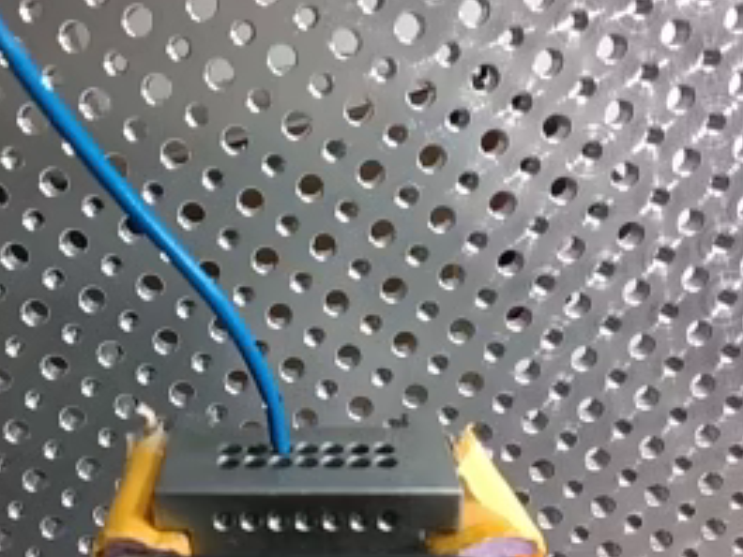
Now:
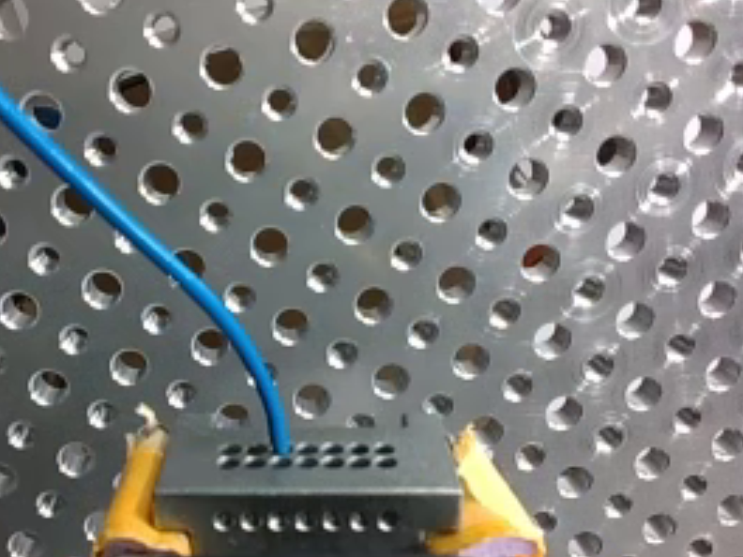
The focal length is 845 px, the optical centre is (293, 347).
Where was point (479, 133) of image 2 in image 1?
[479, 231]
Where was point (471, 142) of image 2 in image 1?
[474, 236]
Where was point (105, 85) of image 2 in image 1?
[234, 198]
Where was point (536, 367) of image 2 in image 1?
[515, 388]
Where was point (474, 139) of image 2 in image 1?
[476, 234]
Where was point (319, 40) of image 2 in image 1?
[374, 170]
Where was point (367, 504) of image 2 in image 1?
moved
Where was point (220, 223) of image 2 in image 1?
[303, 286]
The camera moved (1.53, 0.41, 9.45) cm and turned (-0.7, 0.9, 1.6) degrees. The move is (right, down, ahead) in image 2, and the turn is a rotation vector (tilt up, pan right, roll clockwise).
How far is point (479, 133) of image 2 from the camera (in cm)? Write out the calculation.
Same point in image 1: (479, 231)
Lens distortion: small
With the camera's turn undone = (479, 231) rotated by (0.7, -0.9, -1.6) degrees = (462, 216)
Parallax in y = 216 - 133 = 83 px
Pixels from centre = 216 - 347 = -131 px
Depth = (focal length * move down - pixels from centre * move ahead) / parallax = (845 * 0.41 - (-131) * 9.45) / 83 = (346.45 - (-1237.95)) / 83 = 1584.4 / 83 = 19.1 cm
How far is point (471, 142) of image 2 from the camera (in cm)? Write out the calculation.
Same point in image 1: (474, 236)
Lens distortion: small
With the camera's turn undone = (474, 236) rotated by (0.7, -0.9, -1.6) degrees = (457, 221)
Parallax in y = 221 - 142 = 79 px
Pixels from centre = 221 - 347 = -126 px
Depth = (focal length * move down - pixels from centre * move ahead) / parallax = (845 * 0.41 - (-126) * 9.45) / 79 = (346.45 - (-1190.7)) / 79 = 1537.15 / 79 = 19.5 cm
